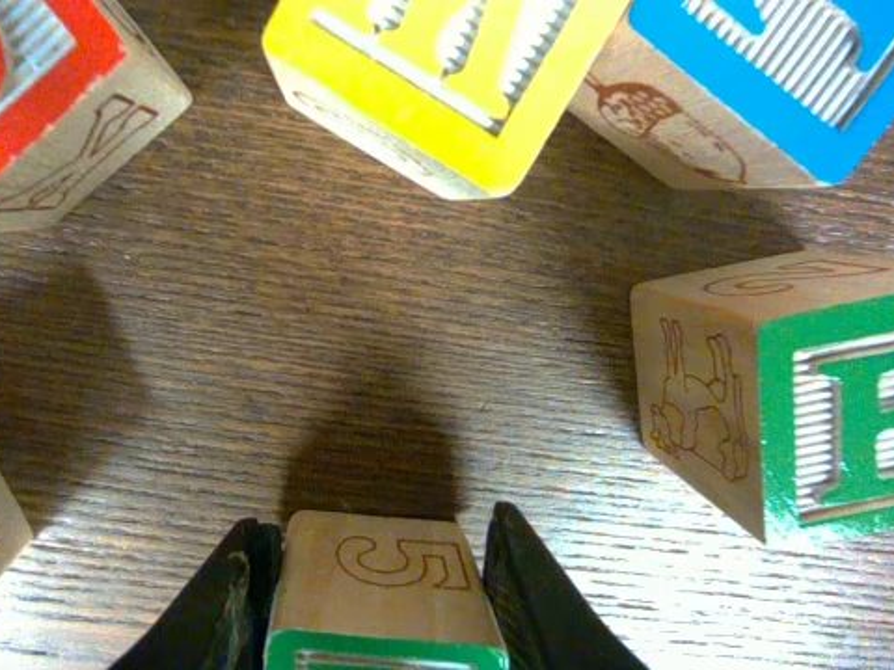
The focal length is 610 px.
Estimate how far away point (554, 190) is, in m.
0.094
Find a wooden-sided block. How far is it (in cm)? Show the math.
Pixel: (380, 596)
Edge pixels: (276, 590), (483, 590)
Size in pixels = 483 − 276 = 207 px
Real size ≈ 2.9 cm
Distance = focal length × real size / size in pixels = 610 × 2.9 / 207 = 8.5 cm
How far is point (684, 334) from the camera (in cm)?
8.3
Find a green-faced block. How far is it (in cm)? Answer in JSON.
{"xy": [798, 343], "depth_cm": 6.8}
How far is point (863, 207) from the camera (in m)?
0.096
